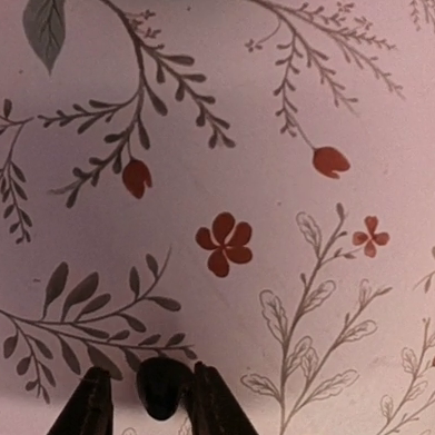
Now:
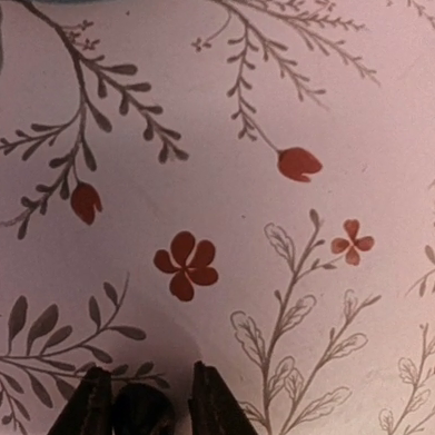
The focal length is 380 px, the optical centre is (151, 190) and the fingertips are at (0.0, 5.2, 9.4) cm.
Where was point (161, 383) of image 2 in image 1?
[189, 354]
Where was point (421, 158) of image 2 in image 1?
[434, 168]
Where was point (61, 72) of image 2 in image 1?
[122, 55]
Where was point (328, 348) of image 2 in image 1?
[342, 332]
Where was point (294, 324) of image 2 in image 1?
[314, 306]
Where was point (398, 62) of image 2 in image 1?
[422, 82]
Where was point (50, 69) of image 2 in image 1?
[112, 51]
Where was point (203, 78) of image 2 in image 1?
[253, 76]
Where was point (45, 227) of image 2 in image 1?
[94, 198]
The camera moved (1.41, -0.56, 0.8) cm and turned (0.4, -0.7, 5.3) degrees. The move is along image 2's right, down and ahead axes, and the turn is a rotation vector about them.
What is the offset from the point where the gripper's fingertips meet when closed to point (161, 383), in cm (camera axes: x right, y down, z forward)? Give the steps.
Match in image 1: (189, 354)
Lens distortion: noticeable, but triangulation still works here
With the camera's turn undone = (189, 354) rotated by (-0.4, 0.7, -5.3) degrees = (209, 353)
Shift in x = 209 - 161 = 48 px
Pixels from centre = 209 - 151 = 58 px
Depth = (focal length * move right - pixels from centre * move ahead) / shift = (380 * 1.41 - 58 * 0.8) / 48 = (535.8 - 46.4) / 48 = 489.4 / 48 = 10.2 cm
Right of the camera ≈ 0.3 cm
Down from the camera ≈ 5.7 cm
From the fingertips = (right, down, depth) - fingertips = (0.3, 5.7, 10.2) - (0.0, 5.2, 9.4) = (0.3, 0.5, 0.8) cm
Would the fingertips close on that exact spot? maybe
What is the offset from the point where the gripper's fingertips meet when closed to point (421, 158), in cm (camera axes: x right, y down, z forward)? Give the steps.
Match in image 1: (434, 168)
Lens distortion: too large to triangulate
Estimated depth ≈ 9.0 cm
Right of the camera ≈ 7.8 cm
Down from the camera ≈ -0.9 cm
From the fingertips = (right, down, depth) - fingertips = (7.8, -0.9, 9.0) - (0.0, 5.2, 9.4) = (7.8, -6.1, -0.4) cm
Would the fingertips close on that exact spot? no
